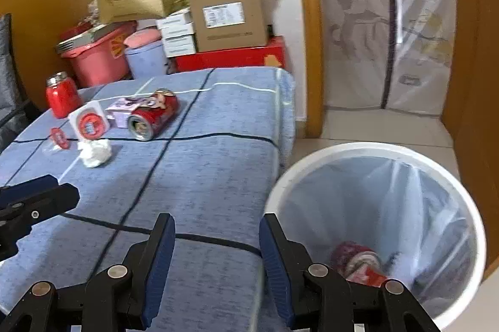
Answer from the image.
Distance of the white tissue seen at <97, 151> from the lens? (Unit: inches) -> Approximately 13.5 in.
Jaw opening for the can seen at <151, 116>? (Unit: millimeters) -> 49 mm, roughly.
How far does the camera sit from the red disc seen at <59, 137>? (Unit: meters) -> 0.416 m from the camera.
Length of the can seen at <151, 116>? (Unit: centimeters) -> It's about 9.6 cm long.
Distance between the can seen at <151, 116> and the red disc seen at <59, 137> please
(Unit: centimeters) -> Around 19.5 cm.
